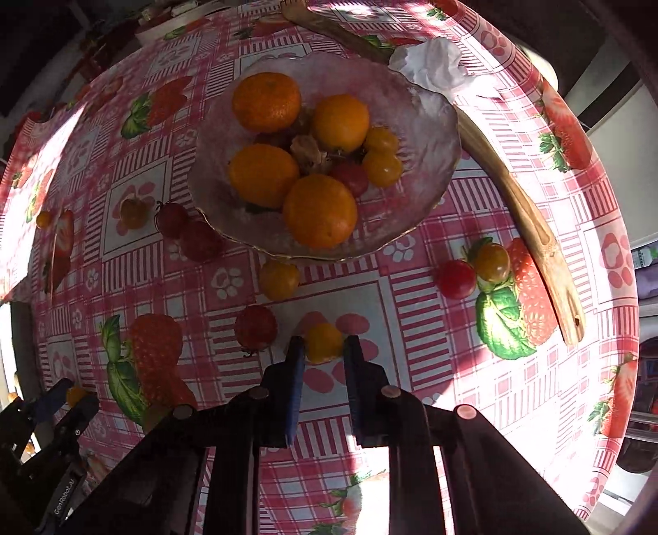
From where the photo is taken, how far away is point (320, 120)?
0.11 meters

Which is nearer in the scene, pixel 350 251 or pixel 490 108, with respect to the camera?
pixel 350 251

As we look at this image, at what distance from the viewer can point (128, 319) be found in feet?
0.43

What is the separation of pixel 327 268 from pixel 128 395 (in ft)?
0.53

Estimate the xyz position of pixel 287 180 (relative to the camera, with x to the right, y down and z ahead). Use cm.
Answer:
(-1.6, -4.6, 11.0)

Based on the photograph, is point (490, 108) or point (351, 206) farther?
point (490, 108)

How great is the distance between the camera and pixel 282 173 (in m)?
0.11

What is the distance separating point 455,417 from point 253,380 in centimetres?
10.0

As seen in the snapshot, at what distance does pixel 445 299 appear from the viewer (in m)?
0.13

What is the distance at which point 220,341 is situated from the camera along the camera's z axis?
0.420 feet

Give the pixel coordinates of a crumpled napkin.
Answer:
[432, 66]

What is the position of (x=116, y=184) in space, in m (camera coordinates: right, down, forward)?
(-0.174, -0.081, 0.149)

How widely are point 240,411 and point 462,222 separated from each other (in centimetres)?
14.9

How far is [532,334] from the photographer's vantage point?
0.397 feet

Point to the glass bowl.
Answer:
[432, 123]

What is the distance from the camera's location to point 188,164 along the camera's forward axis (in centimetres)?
14.7

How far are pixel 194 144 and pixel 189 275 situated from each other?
0.10 m

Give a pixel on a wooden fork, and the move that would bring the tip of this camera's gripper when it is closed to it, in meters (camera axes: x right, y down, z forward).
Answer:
(531, 230), offset (0.136, -0.070, -0.007)

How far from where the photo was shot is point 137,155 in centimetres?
15.2

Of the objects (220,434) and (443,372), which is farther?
(443,372)
